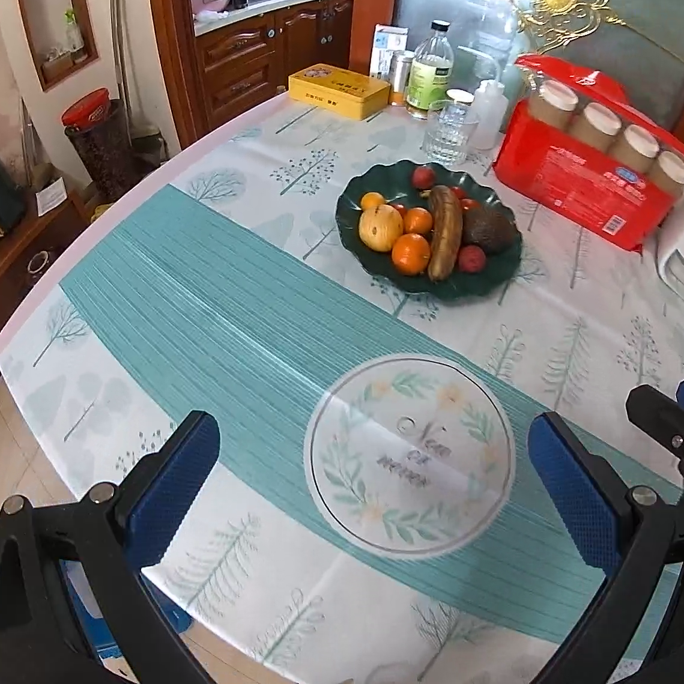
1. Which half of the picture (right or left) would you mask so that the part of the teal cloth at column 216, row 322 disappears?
Left
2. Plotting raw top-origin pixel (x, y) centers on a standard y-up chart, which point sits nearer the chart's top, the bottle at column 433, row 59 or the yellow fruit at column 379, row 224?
The yellow fruit
